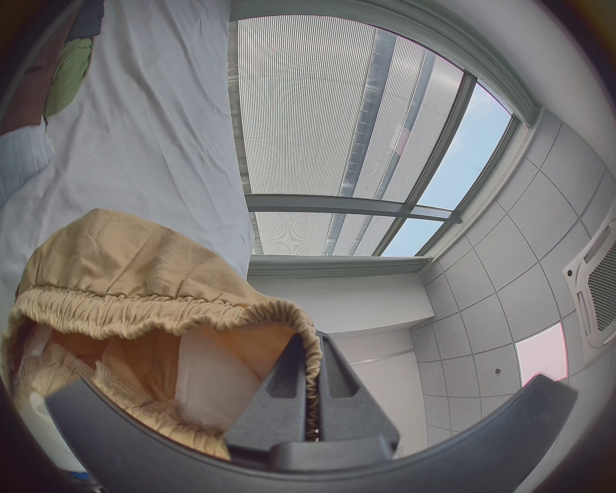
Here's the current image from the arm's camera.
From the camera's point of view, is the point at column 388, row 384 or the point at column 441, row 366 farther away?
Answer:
The point at column 388, row 384
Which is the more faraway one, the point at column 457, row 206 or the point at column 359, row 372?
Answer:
The point at column 359, row 372
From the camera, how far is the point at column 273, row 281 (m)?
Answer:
2.20 metres
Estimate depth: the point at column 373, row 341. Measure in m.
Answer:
2.51 metres
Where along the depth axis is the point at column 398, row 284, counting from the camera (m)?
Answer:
2.42 metres
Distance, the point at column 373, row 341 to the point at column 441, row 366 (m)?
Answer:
1.23 metres
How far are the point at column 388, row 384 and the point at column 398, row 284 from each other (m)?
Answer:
1.74 metres
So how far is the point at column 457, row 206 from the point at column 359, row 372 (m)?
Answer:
2.85 metres
